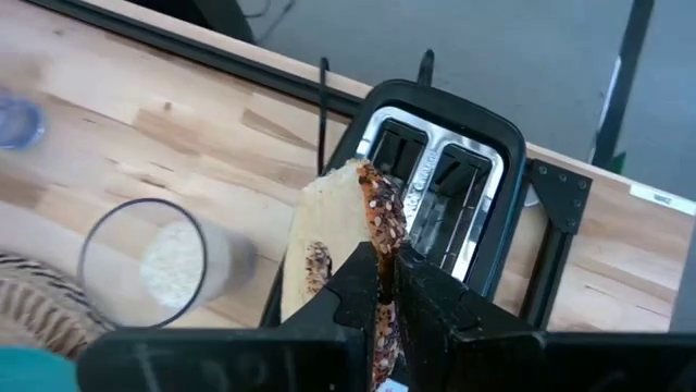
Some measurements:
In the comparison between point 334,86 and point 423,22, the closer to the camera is point 334,86.
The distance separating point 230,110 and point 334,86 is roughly 11.9 centimetres.
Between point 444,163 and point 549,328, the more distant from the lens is point 549,328.
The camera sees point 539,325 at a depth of 32.7 centimetres.
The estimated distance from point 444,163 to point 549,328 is 23.8 centimetres.
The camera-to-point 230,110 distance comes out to 39.3 centimetres.
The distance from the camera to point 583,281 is 34.6 centimetres.
